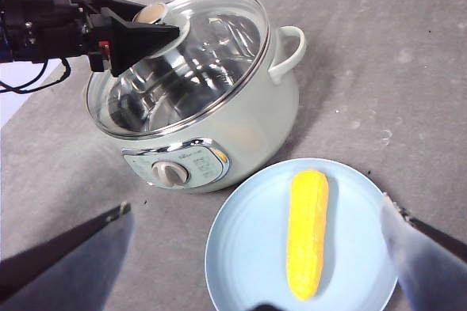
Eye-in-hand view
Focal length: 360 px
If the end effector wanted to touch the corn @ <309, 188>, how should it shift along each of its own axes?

Right: 52 millimeters, down: 105 millimeters, forward: 213 millimeters.

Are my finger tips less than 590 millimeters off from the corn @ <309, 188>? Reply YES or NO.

YES.

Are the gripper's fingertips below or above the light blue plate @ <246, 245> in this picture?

Above.

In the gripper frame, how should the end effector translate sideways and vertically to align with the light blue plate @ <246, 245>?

Left: 15 millimeters, down: 175 millimeters.

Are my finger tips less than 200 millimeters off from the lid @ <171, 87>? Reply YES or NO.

NO.

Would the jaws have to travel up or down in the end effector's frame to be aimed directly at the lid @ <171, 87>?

Down.

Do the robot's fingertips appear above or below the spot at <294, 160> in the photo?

Below.

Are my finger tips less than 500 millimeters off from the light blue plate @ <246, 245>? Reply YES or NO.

YES.

